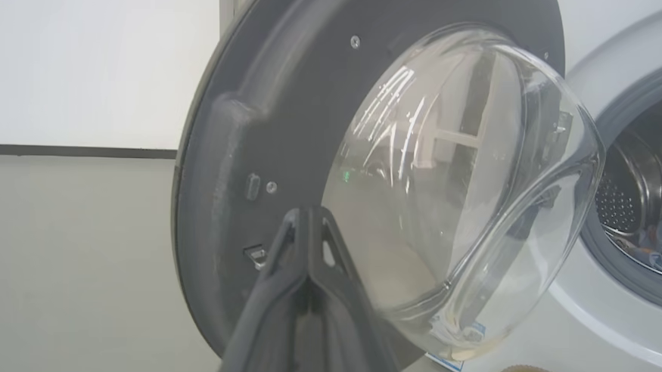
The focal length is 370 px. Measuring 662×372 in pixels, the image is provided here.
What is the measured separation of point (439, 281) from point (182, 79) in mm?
1177

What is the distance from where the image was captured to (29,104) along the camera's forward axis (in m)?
1.135

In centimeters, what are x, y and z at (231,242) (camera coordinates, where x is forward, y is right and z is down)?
(20.5, -5.5, 3.1)

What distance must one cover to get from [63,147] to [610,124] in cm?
149.2

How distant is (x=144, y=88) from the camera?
118.1cm

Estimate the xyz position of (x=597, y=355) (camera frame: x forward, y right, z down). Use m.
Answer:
(0.520, 0.365, 0.233)

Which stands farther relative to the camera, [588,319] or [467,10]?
[588,319]

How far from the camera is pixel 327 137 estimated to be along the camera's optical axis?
0.707 ft

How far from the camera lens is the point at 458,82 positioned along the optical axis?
0.740ft

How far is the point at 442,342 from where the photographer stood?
259mm

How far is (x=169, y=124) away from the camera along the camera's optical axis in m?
1.244

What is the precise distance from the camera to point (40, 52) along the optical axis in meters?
1.074

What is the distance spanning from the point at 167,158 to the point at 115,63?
1.226 ft

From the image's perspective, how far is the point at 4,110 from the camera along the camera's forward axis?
1.127 m

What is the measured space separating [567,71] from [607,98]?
0.192 feet

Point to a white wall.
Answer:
[25, 17]

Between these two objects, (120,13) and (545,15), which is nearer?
(545,15)

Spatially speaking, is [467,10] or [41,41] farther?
[41,41]
